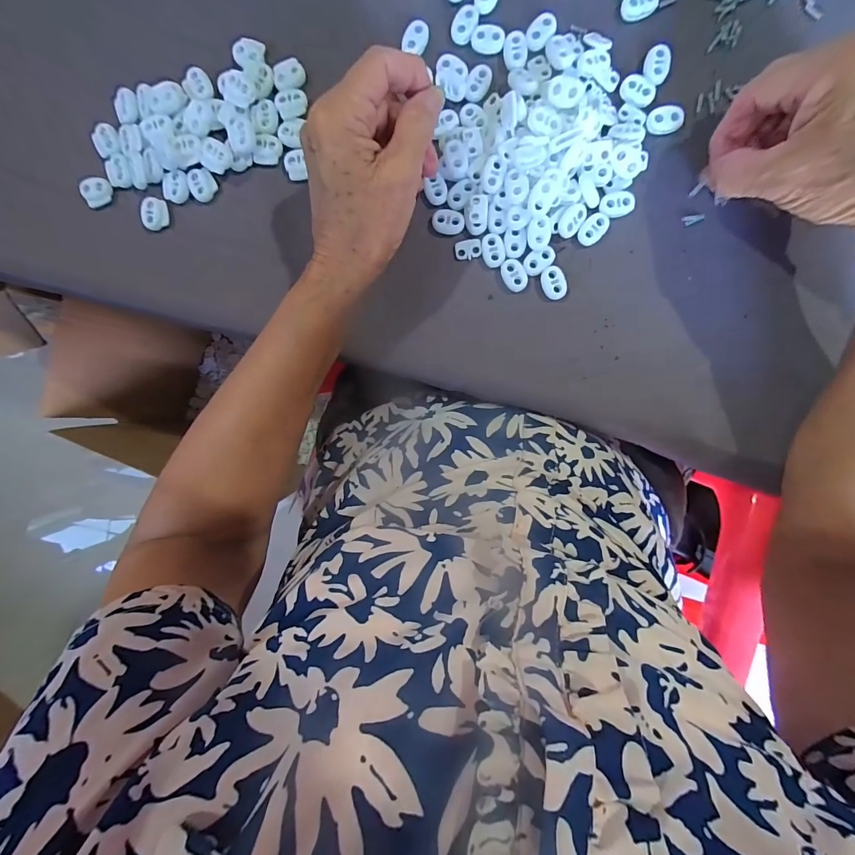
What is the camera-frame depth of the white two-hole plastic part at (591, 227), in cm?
25.5
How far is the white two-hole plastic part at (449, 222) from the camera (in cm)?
26.2
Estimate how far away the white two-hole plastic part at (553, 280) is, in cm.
26.0
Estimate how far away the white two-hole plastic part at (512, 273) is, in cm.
26.1
